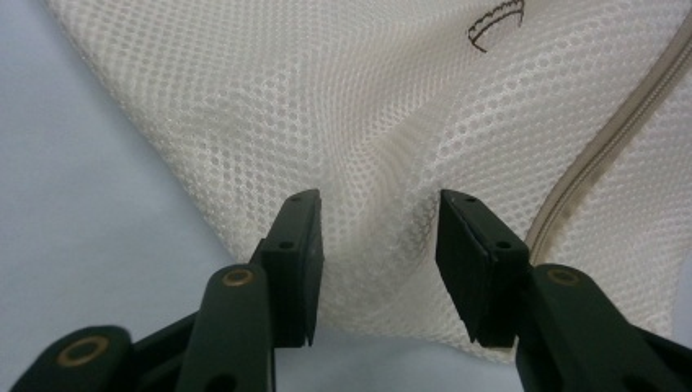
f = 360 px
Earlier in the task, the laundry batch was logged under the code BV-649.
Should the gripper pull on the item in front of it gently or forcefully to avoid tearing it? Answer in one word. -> Gently
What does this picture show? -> A black two-fingered gripper is positioned over a white mesh fabric item with a beige zipper.
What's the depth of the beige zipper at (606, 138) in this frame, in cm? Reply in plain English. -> 13.9 cm from the camera.
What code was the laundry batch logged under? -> The laundry batch was logged under BV-649.
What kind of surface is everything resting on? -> It is resting on a plain, pale bluish-white surface.
